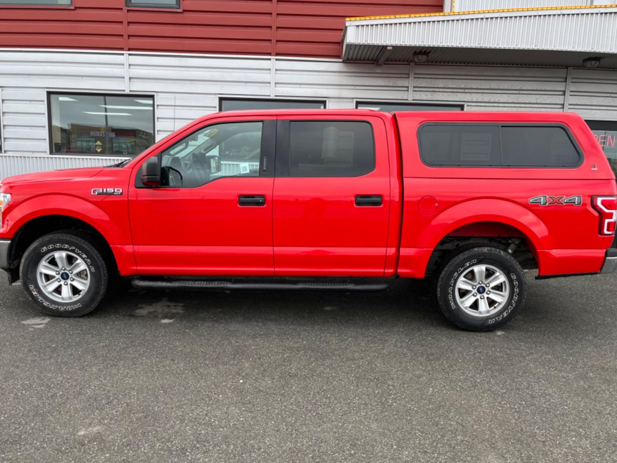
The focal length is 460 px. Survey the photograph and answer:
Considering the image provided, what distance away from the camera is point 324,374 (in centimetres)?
337

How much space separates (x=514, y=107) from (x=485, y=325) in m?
5.78

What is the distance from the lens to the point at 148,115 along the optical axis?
872cm

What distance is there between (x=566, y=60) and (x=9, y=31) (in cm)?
1001

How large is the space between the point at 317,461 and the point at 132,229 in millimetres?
2818

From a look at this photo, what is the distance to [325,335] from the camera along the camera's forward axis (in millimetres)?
4161

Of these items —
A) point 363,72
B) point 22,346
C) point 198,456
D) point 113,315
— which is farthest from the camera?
point 363,72

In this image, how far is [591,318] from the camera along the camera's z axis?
15.9 ft

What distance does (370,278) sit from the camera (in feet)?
14.6

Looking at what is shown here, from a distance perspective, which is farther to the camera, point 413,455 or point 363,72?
point 363,72

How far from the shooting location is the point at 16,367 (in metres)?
3.37

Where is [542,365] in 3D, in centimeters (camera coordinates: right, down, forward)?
(185, 106, 361)

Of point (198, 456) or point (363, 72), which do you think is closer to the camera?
point (198, 456)

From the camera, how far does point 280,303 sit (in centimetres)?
505

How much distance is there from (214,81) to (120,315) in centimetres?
533

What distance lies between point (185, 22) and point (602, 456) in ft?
28.3

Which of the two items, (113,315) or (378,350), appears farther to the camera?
(113,315)

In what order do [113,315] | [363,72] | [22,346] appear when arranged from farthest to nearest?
[363,72] > [113,315] > [22,346]

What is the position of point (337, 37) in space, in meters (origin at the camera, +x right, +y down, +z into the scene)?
(0.53, -3.53, 8.35)

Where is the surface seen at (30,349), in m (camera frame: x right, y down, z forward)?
(-2.27, 0.97, 3.70)

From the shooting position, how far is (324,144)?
14.1 feet

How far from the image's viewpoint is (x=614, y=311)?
5.08 m

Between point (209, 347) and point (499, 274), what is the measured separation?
2681 millimetres
